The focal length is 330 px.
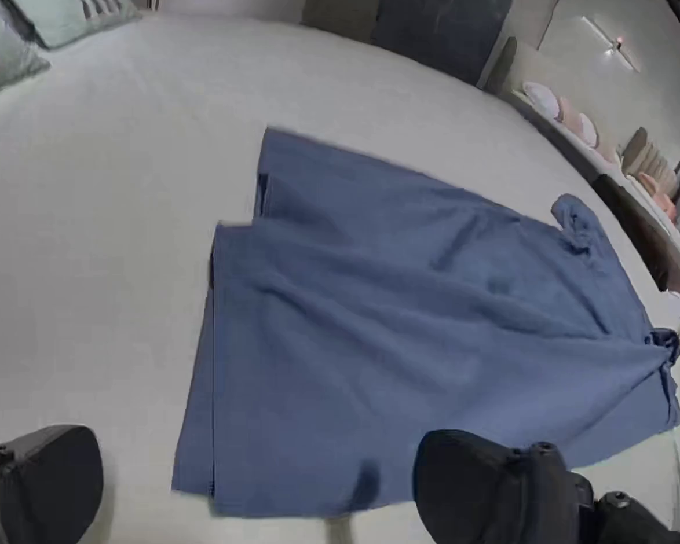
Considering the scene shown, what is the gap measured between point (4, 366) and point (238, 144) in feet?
0.893

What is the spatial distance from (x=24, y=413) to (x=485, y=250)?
370mm

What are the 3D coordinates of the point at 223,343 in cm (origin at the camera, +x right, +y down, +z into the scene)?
(-6.0, 3.8, 16.1)

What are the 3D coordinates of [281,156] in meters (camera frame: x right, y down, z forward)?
(-0.051, -0.108, 0.292)

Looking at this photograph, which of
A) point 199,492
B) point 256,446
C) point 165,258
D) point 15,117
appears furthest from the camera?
point 15,117

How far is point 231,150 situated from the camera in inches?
11.23

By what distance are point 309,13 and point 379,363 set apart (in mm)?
1888

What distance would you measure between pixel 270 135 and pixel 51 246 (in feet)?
0.765

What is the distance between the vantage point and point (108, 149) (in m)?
0.235

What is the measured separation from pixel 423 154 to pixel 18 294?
458 mm

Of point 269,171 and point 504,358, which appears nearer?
point 504,358

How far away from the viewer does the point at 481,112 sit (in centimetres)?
82.6

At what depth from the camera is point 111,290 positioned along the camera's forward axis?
0.158 metres

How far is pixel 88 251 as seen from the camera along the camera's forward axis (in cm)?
16.6

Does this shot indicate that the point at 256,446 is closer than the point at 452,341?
Yes

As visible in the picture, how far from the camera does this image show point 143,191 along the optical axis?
0.706ft

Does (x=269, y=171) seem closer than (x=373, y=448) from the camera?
No

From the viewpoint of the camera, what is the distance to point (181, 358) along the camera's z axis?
5.95 inches

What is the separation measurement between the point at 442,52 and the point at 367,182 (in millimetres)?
2933

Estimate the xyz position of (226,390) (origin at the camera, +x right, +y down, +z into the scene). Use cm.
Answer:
(-5.3, 5.8, 14.6)

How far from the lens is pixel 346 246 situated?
23.3 centimetres

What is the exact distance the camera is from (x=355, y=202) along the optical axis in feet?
0.912

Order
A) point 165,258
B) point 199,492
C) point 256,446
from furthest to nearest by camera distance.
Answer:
point 165,258
point 256,446
point 199,492
